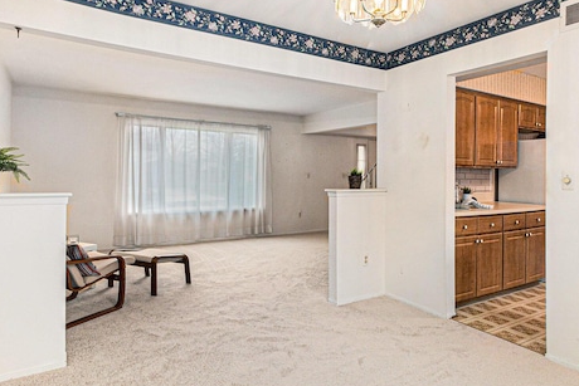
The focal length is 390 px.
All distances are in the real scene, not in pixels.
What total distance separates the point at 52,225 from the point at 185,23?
5.51ft

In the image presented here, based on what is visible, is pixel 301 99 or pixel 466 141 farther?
pixel 301 99

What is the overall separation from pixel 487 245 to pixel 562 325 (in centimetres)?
127

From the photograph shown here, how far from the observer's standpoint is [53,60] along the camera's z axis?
4.48m

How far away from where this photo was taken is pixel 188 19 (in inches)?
115

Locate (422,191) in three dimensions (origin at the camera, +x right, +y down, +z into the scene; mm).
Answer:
(1244, -13, 3658)

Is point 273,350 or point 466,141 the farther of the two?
point 466,141

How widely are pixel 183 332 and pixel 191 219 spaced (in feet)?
14.1

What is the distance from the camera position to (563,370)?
254 centimetres

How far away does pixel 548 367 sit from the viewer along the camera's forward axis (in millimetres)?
2564

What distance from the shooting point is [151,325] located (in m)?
3.23

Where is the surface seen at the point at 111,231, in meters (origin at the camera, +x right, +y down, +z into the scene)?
(-2.94, 0.64, 6.56)

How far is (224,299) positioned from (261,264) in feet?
5.12

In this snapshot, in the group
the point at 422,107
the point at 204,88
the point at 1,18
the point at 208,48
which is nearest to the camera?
the point at 1,18

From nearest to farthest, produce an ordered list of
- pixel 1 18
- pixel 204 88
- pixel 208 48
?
pixel 1 18 → pixel 208 48 → pixel 204 88

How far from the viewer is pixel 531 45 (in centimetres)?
279

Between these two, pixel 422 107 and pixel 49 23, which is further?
pixel 422 107

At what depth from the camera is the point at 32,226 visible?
2445mm

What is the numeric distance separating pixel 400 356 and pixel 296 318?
1.00 metres

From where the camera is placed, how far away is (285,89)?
574 centimetres

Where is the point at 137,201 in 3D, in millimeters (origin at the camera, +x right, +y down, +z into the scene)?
(-2554, 146, 6678)

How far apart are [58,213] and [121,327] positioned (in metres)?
1.15

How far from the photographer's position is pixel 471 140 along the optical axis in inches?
167
